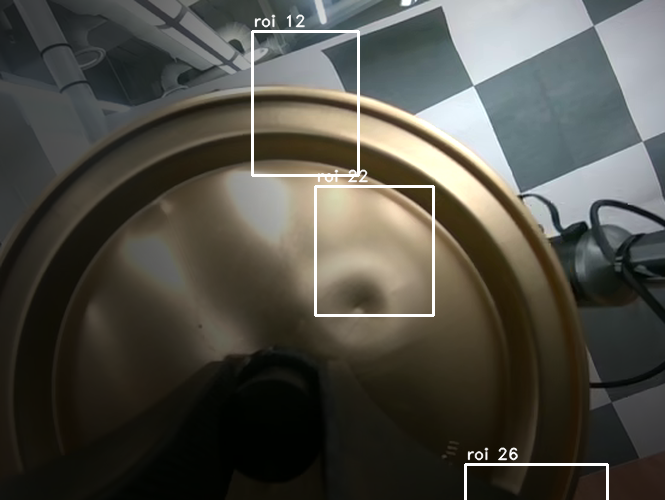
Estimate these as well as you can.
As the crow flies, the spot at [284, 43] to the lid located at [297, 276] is 5.011 m.
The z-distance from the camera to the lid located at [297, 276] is 0.149 m.
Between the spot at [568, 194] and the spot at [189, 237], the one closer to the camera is the spot at [189, 237].
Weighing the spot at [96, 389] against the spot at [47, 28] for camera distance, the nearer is the spot at [96, 389].
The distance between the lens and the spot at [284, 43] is 4.692 m.
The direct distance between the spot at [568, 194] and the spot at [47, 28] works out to 0.801 m.
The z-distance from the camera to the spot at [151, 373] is 0.146 m.
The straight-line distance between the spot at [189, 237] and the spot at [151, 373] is 0.044 m.
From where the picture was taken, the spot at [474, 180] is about 0.147 m away.
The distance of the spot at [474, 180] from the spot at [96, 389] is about 0.137 m.
